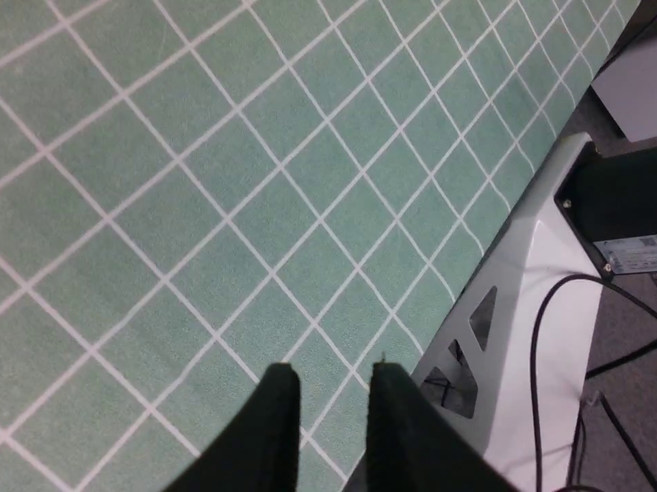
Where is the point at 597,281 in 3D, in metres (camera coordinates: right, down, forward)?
(0.223, 0.029, 0.517)

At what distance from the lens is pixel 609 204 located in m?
0.48

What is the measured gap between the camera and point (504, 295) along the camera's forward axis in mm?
496

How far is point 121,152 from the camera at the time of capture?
0.938 ft

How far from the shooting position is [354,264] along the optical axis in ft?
1.21

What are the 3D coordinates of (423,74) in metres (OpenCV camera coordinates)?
(0.064, -0.116, 0.419)

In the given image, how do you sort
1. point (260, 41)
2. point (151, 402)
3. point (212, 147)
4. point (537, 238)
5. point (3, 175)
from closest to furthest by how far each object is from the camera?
point (3, 175) → point (151, 402) → point (212, 147) → point (260, 41) → point (537, 238)

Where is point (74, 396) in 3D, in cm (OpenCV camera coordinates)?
(-10.9, 6.5, 26.3)

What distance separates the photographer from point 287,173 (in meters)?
0.34

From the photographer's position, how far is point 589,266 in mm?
527

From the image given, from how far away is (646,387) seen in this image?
1.90 m

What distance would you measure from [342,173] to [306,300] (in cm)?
8.0

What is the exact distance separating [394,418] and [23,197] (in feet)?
0.72

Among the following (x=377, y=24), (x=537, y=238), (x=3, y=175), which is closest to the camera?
(x=3, y=175)

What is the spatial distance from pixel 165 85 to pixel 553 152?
1.129 ft

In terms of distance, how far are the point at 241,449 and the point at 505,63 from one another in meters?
0.45

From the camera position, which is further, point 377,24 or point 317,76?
point 377,24

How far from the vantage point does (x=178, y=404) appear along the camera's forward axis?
291 mm

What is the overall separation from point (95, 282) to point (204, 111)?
10.2cm

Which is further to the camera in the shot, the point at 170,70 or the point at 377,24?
the point at 377,24

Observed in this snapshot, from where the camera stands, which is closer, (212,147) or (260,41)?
(212,147)

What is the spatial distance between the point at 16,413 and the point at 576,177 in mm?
432

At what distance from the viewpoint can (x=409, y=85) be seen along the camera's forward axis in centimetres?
41.0
